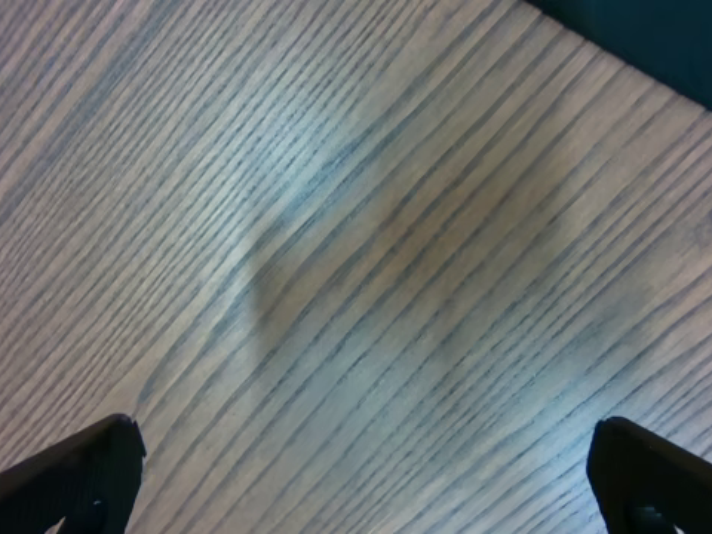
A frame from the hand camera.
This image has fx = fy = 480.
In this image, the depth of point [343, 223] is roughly 19 cm.
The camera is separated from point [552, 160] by 18 cm.
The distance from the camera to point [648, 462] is 8 cm.
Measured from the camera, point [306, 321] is 19 cm away.
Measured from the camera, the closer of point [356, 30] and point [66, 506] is point [66, 506].
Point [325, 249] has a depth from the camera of 19 cm.
